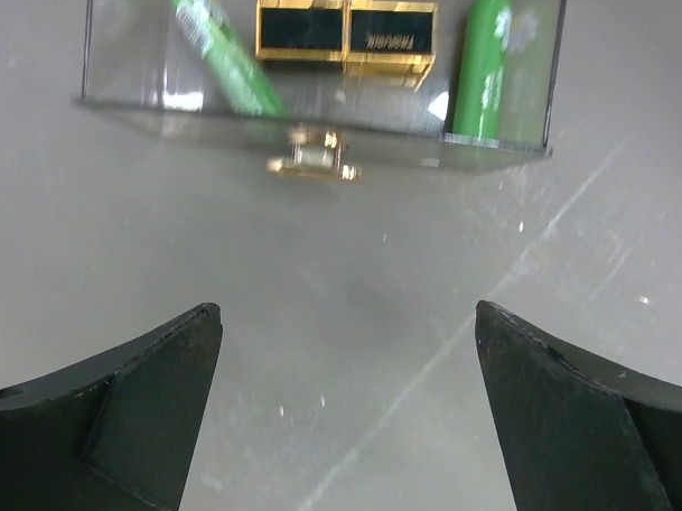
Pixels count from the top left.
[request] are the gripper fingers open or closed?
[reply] They're open, with a wide gap between them.
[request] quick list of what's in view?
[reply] A clear drawer with a gold knob, two green sticks and a gold-and-black item inside it, a grey surface, and two dark gripper fingers.
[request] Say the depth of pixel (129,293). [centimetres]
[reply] approximately 21.5 cm
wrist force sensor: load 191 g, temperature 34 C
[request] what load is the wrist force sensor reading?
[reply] It's reading a load of 191 g.
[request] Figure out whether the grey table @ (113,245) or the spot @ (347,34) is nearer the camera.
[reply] the spot @ (347,34)
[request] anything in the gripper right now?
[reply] No, the jaws are apart with nothing between them.
